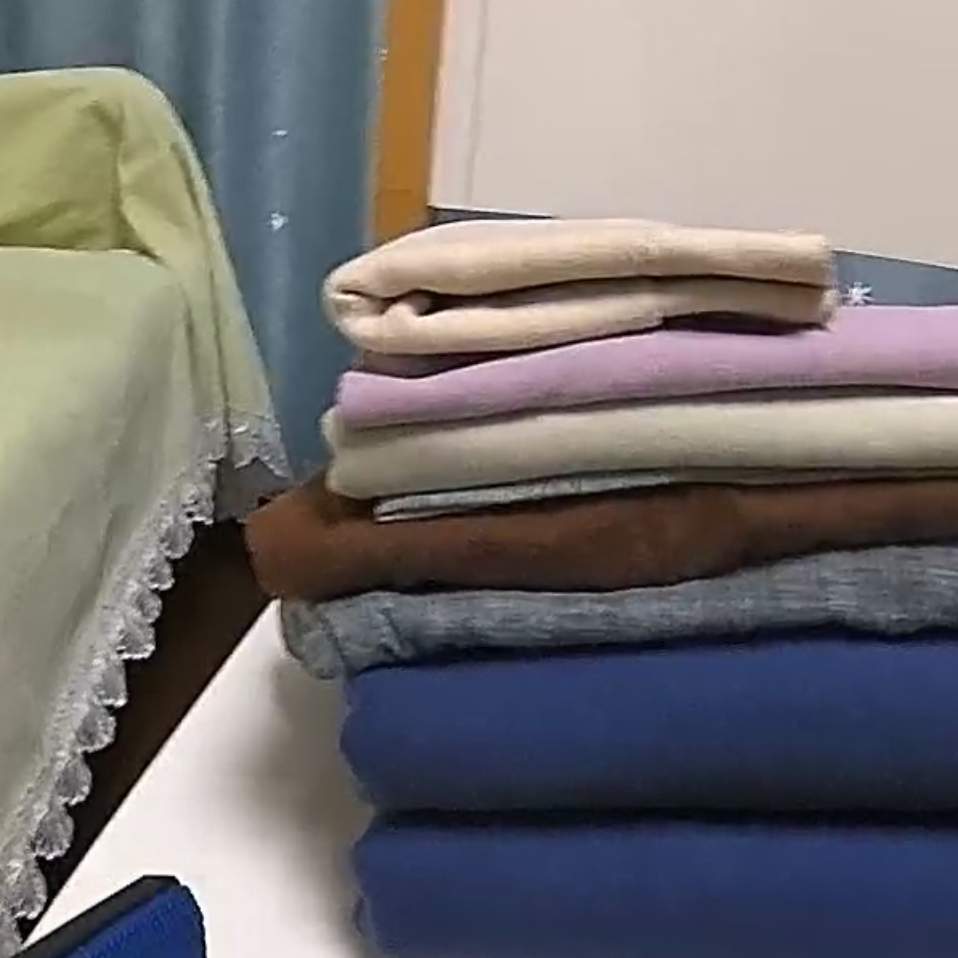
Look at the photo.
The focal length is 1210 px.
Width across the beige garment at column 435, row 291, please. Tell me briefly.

1.1 inches, roughly.

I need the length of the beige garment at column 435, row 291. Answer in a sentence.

My estimate is 4.6 inches.

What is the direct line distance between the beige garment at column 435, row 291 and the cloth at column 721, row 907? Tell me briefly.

Close to 6.5 inches.

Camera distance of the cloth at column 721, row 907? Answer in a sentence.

Its depth is about 11.8 inches.

